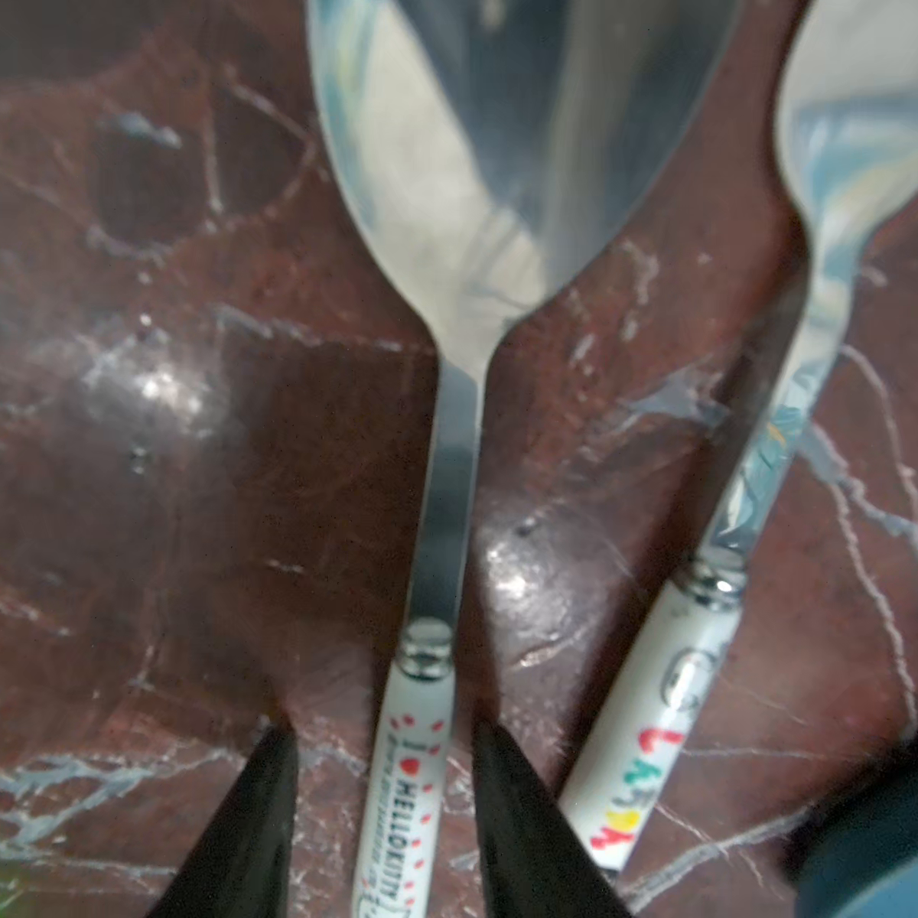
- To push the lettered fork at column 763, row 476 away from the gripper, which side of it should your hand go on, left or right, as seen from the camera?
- left
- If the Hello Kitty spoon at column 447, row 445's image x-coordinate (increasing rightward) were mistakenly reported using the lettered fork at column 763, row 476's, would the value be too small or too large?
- too large
